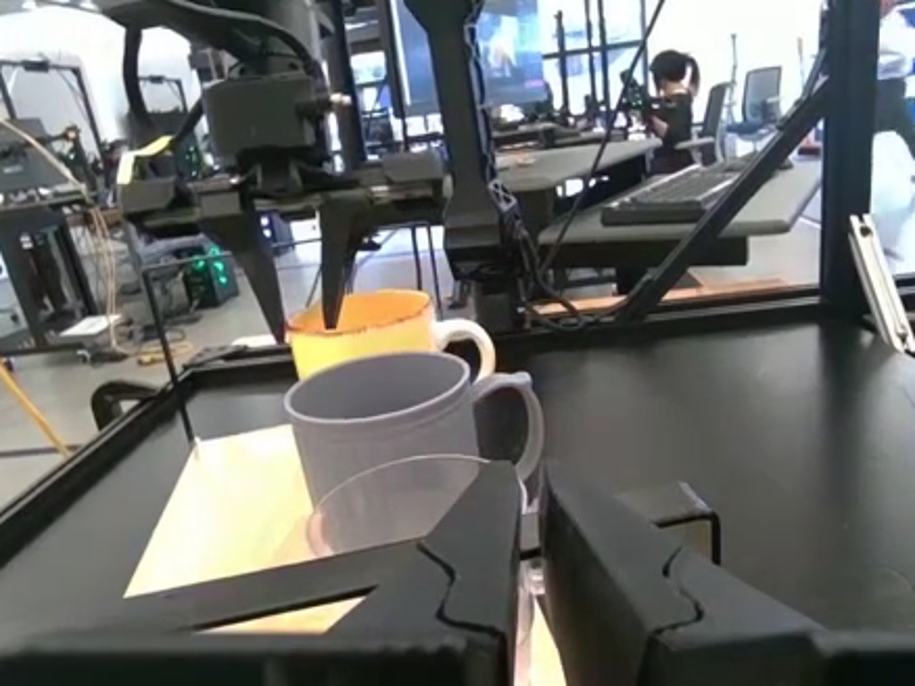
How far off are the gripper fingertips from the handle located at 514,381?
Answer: About 21.4 cm.
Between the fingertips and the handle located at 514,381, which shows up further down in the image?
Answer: The fingertips.
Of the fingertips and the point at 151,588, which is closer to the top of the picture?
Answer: The fingertips.
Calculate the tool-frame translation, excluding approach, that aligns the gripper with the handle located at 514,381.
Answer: Right 1.2 cm; down 5.6 cm.
